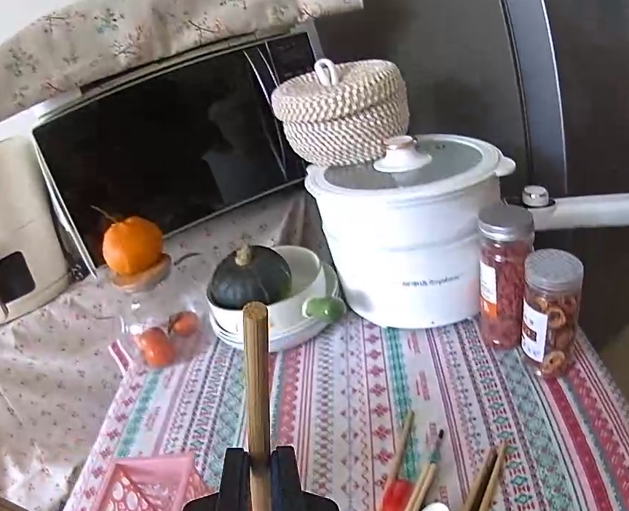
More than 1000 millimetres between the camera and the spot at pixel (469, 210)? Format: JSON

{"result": false}

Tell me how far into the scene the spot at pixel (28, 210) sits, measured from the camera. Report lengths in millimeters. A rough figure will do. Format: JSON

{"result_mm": 616}

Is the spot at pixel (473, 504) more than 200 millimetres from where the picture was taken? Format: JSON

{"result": true}

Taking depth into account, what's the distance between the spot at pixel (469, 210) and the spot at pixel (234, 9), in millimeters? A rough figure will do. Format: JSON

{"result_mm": 432}

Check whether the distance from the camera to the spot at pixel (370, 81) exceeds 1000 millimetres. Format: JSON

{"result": false}

